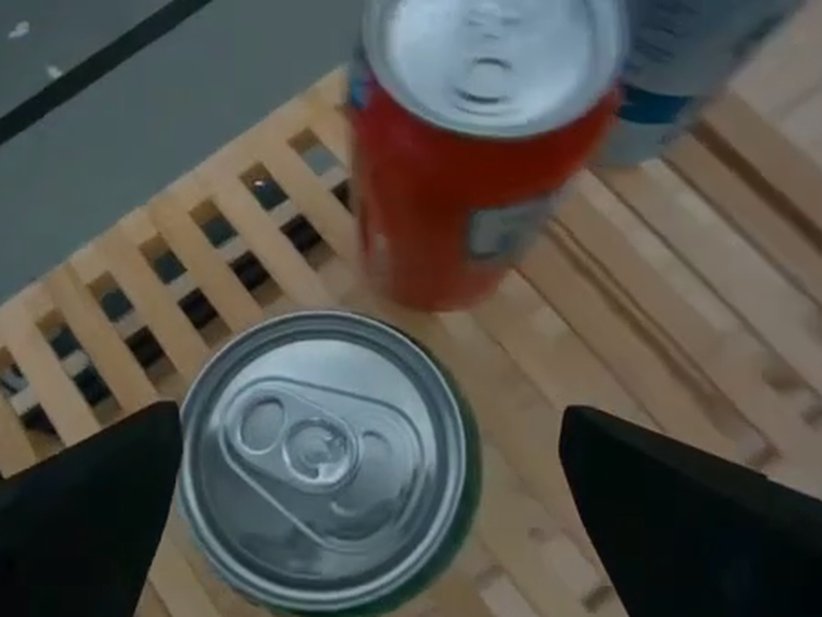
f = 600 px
<question>Shift the hand to face the white can at (x=698, y=37): how much over and up or down?</question>
<answer>9.8 centimetres right and 7.9 centimetres up</answer>
<question>Check the distance from my fingertips to the silver can at (x=332, y=473).</question>
<answer>About 1.1 centimetres</answer>
<question>Horizontal alignment with the red can at (x=482, y=101) requires moving which way, left or right?</question>
<answer>Right</answer>
<question>Is the red can at (x=482, y=101) still farther away than 1.6 centimetres along the line the tool tip is pointing? Reply YES or NO.</question>
<answer>YES</answer>
<question>Looking at this photo, what's the depth of the white can at (x=698, y=37)?</question>
<answer>About 17.1 centimetres</answer>
<question>how far up or down should you move the gripper, in its own frame, to line up on the red can at (x=482, y=101)?</question>
<answer>5.9 centimetres up</answer>
